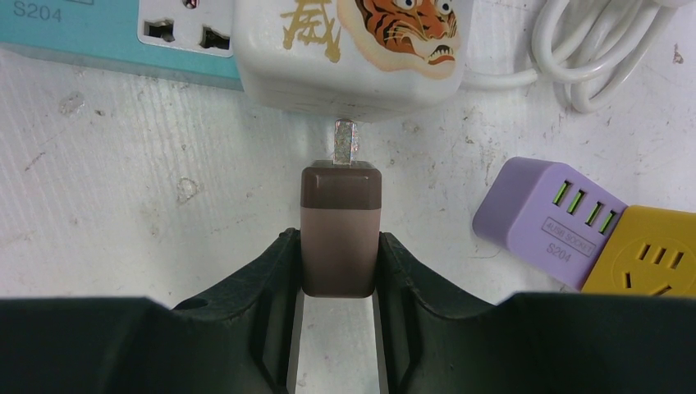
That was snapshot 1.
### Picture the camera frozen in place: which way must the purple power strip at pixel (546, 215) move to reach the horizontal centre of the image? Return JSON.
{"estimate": "left"}

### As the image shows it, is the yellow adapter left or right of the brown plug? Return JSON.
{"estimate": "right"}

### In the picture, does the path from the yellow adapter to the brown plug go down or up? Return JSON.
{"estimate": "up"}

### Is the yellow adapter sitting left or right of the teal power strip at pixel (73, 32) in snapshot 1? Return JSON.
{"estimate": "right"}

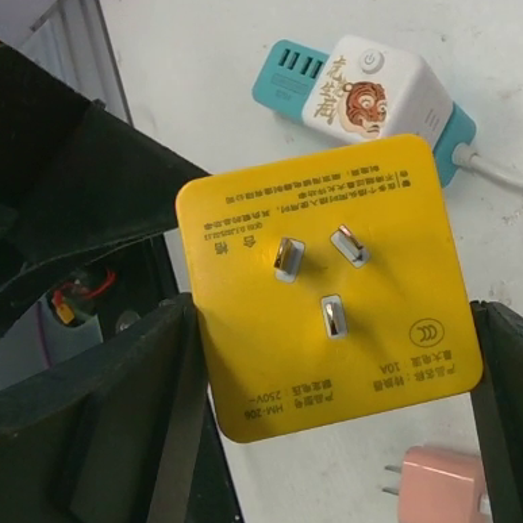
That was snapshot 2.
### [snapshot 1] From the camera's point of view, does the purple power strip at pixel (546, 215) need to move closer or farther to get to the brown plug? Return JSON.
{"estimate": "closer"}

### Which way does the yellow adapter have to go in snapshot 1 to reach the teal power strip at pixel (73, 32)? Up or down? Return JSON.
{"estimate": "up"}

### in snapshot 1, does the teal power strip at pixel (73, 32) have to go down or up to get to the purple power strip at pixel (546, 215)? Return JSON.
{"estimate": "down"}

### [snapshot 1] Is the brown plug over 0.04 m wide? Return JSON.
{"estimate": false}

